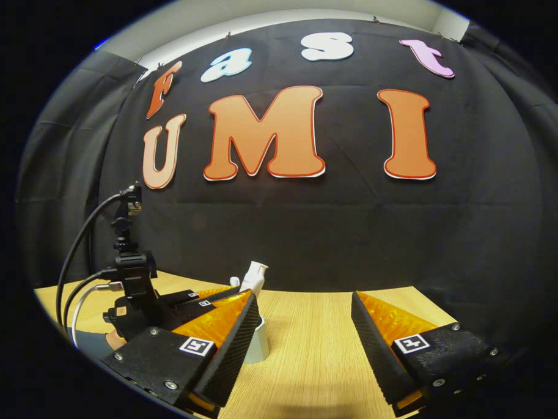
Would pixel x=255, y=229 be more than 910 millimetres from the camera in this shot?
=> No.
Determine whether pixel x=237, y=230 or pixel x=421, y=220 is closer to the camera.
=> pixel x=421, y=220
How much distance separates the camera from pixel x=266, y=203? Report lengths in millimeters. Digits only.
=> 509
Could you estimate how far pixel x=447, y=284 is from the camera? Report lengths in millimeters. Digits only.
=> 383
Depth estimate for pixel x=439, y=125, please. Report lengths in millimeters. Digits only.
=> 337
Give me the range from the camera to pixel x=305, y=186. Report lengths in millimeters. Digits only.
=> 474
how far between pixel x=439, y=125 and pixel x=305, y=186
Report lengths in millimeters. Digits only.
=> 425
